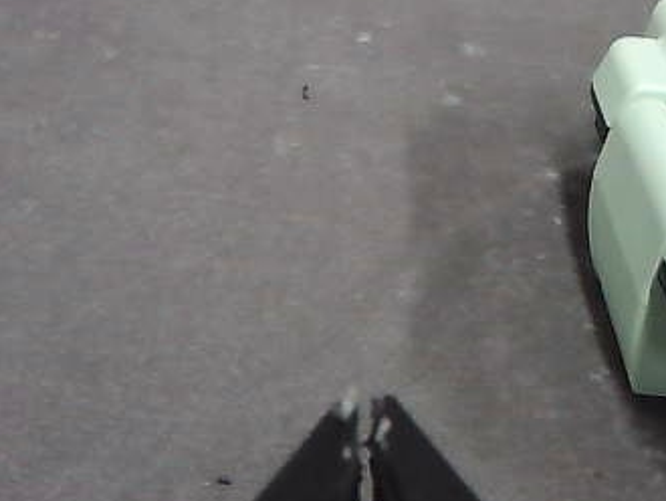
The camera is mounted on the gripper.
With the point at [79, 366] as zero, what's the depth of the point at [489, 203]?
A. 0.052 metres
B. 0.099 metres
B
